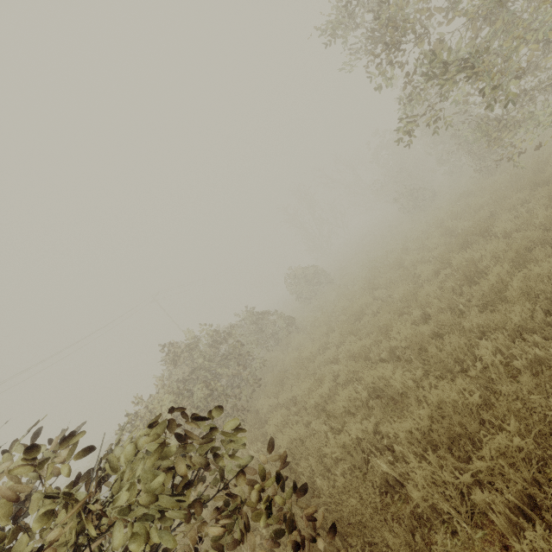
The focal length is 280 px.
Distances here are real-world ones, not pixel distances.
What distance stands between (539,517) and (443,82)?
19.7 ft

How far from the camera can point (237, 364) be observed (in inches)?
369

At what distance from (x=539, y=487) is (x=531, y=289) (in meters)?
2.84

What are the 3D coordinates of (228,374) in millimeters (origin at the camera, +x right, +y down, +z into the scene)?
(-1629, 3396, 9517)

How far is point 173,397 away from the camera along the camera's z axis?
7446 mm

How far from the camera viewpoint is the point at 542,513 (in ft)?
7.73

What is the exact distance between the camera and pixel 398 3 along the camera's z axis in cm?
499

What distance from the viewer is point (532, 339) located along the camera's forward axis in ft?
11.8

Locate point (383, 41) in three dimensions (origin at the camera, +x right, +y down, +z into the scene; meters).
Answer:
(2.46, -5.39, 6.34)

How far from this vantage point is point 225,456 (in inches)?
103

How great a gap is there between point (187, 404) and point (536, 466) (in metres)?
7.32

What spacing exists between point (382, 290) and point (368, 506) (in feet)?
24.2

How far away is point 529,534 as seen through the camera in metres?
2.09

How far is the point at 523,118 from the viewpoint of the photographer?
7135mm

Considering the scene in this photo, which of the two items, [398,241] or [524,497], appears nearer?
[524,497]

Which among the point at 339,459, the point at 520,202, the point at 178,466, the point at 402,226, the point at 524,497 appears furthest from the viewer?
the point at 402,226

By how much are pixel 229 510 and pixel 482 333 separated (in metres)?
4.46

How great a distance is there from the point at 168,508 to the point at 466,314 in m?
5.50

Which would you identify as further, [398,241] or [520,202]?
[398,241]

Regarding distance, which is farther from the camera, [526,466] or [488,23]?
[488,23]

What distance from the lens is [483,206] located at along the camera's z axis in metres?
9.32

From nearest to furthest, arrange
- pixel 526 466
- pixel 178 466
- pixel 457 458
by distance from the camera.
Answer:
pixel 178 466
pixel 526 466
pixel 457 458

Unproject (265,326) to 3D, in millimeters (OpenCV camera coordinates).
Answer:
(-525, 2594, 14260)
